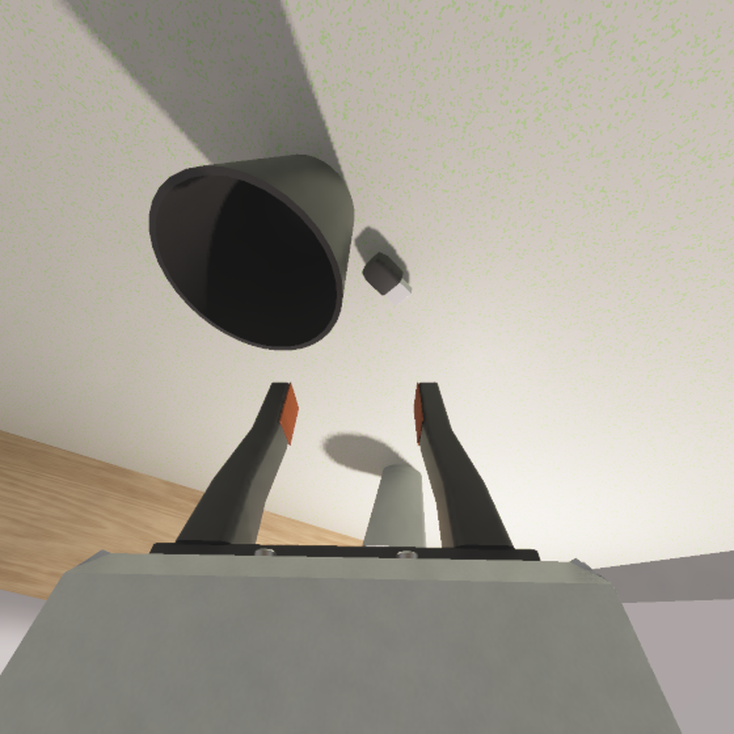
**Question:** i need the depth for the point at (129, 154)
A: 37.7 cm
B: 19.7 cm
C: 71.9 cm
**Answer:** B

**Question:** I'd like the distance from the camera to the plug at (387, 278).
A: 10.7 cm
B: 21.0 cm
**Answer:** B

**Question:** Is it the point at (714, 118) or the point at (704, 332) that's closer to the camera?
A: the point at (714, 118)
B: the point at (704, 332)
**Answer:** A

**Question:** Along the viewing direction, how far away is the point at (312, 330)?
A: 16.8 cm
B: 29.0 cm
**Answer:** A

